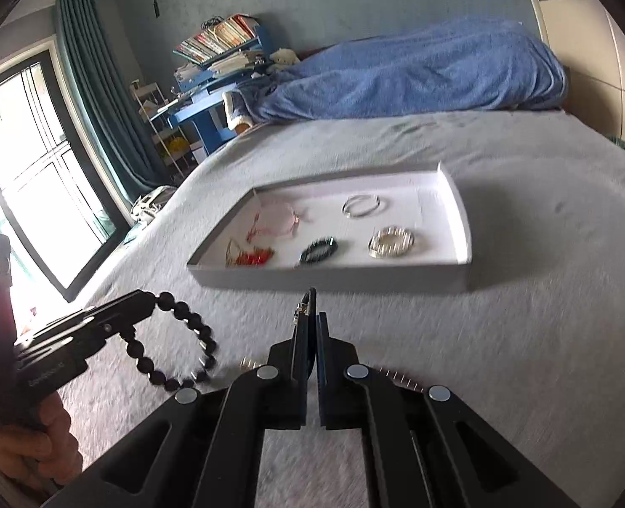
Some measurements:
Operator: how far away is point (376, 379) from the tray @ (354, 280)
Reply in plain English. (Use 'None' if it's out of view.)
Robot: roughly 142 mm
